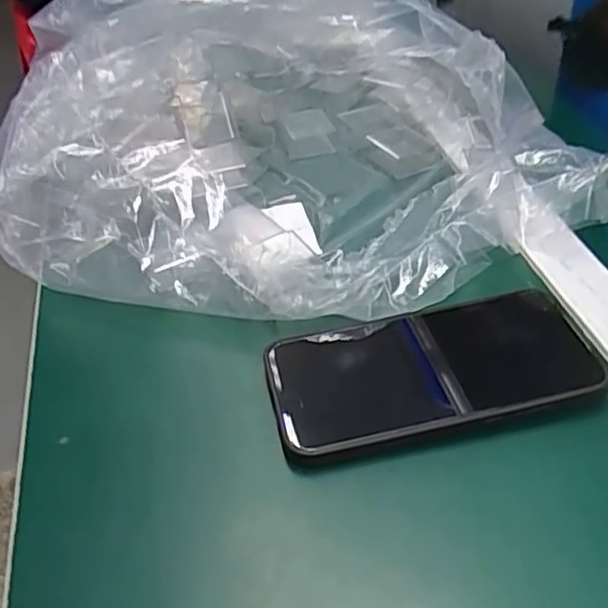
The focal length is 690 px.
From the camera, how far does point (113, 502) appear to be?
0.318 meters

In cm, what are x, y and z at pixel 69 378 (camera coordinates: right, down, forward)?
(-12.9, 4.1, 38.0)

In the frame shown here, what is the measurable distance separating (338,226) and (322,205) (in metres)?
0.030

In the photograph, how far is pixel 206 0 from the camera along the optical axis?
1.578ft

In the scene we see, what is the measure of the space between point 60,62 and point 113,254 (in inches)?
4.95

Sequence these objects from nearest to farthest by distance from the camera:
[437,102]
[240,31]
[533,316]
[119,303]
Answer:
[533,316] → [119,303] → [240,31] → [437,102]

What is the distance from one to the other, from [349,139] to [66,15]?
0.852 feet

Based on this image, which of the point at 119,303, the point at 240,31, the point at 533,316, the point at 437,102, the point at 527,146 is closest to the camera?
the point at 533,316

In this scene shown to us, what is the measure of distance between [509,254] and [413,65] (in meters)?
0.236

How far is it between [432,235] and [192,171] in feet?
0.514

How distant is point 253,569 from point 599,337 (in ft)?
0.717

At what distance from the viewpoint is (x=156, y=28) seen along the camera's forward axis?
0.489m

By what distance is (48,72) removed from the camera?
44.4cm

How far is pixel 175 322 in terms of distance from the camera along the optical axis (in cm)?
40.0

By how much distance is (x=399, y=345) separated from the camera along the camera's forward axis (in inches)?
14.07

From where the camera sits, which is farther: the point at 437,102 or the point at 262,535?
the point at 437,102

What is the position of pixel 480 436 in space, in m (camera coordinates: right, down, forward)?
(0.083, 0.062, 0.322)

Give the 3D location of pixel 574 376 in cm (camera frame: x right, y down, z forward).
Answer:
(13.0, 3.5, 33.0)

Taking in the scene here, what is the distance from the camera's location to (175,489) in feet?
1.054

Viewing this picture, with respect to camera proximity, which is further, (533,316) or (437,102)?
(437,102)

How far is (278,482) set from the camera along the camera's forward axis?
316 millimetres

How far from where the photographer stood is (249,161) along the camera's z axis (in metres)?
0.515
